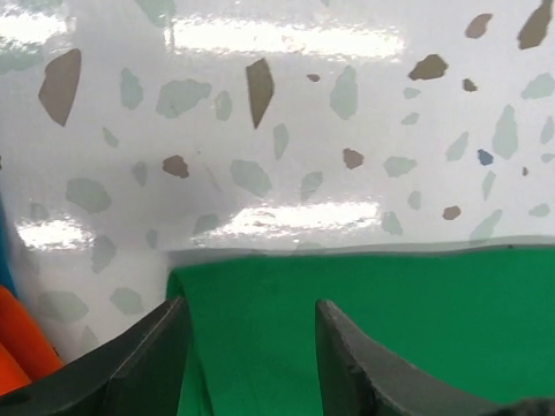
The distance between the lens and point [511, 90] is 8.7 inches.
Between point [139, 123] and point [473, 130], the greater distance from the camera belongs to point [473, 130].
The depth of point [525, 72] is 8.6 inches.
